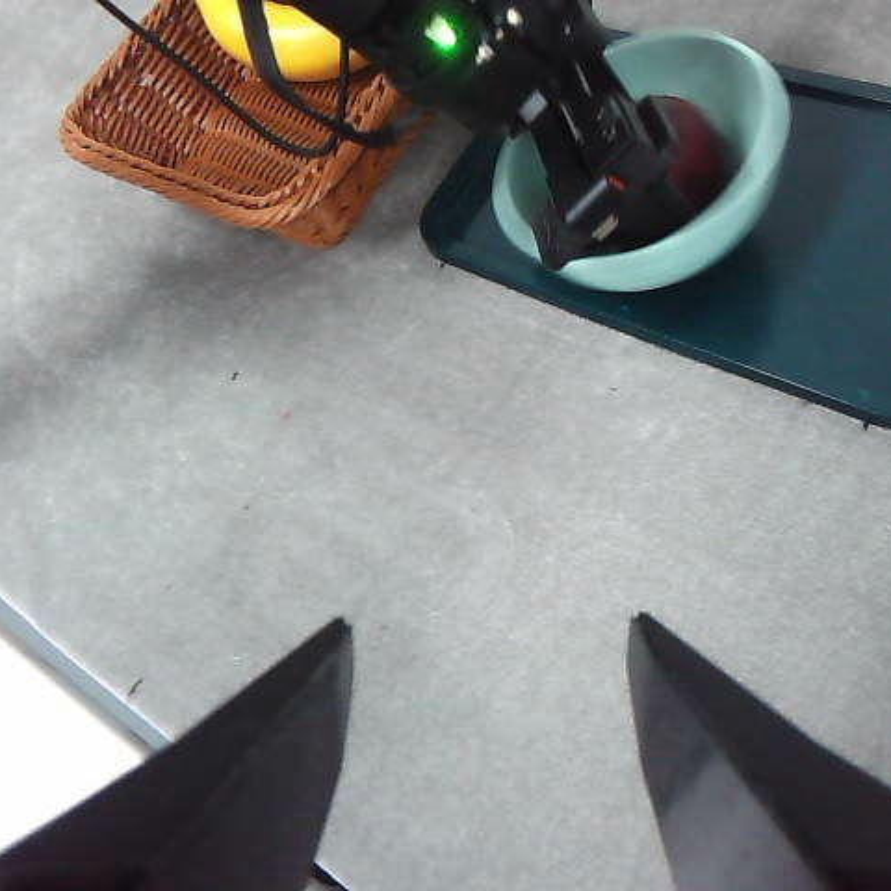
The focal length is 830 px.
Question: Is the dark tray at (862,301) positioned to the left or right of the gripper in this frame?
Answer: right

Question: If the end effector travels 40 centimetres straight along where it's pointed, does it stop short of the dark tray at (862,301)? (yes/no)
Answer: no

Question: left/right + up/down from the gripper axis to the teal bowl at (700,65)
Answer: right by 9.3 centimetres and up by 9.3 centimetres

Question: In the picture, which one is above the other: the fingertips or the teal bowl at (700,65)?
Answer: the teal bowl at (700,65)

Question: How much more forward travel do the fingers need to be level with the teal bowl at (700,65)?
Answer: 29.6 centimetres

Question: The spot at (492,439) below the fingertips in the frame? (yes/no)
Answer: no

